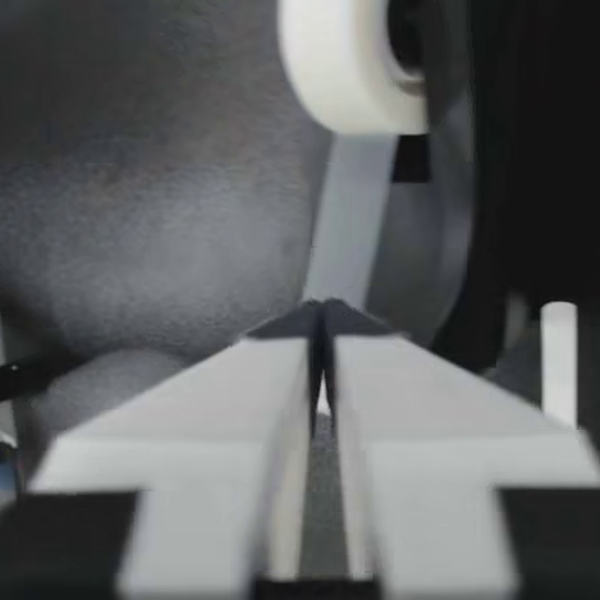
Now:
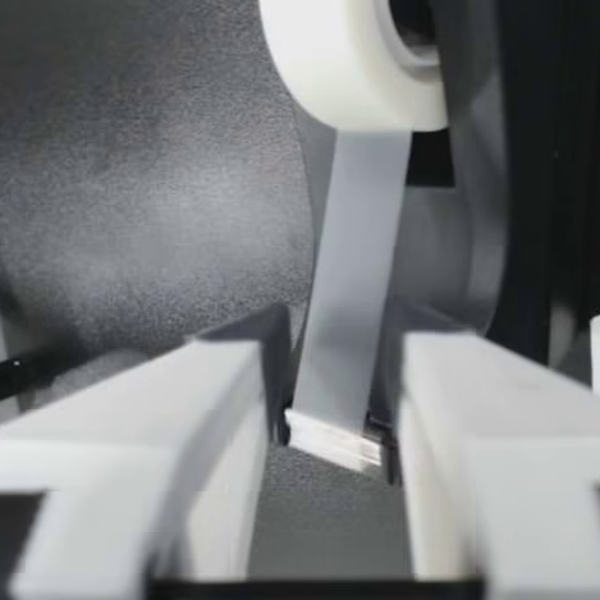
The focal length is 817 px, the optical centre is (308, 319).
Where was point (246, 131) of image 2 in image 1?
[248, 147]
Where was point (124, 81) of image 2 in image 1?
[139, 103]
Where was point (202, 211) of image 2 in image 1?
[204, 220]
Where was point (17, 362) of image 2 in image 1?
[14, 366]
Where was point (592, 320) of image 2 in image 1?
[543, 307]
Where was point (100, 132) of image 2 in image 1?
[112, 149]
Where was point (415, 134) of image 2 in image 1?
[401, 137]
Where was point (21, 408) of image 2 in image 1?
[15, 411]
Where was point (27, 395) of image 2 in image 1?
[22, 399]
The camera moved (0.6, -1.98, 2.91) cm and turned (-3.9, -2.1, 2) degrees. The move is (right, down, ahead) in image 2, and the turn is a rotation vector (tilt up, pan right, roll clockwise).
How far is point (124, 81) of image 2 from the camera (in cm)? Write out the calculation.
Same point in image 1: (139, 103)
Lens distortion: small
With the camera's turn undone = (139, 103) rotated by (3.9, 2.1, -2) degrees = (158, 50)
Shift in x = 158 - 124 = 34 px
Pixels from centre = 158 - 308 = -150 px
Depth = (focal length × move right - pixels from centre × move ahead) / shift = (817 × 0.6 - (-150) × 2.91) / 34 = (490.2 - (-436.5)) / 34 = 926.7 / 34 = 27.3 cm
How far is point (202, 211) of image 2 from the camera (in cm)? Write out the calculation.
Same point in image 1: (204, 220)
Lens distortion: small
With the camera's turn undone = (204, 220) rotated by (3.9, 2.1, -2) degrees = (229, 167)
Shift in y = 167 - 211 = -44 px
Pixels from centre = 167 - 319 = -152 px
Depth = (focal length × move down - pixels from centre × move ahead) / shift = (817 × (-1.98) - (-152) × 2.91) / (-44) = (-1617.66 - (-442.32)) / (-44) = -1175.34 / (-44) = 26.7 cm
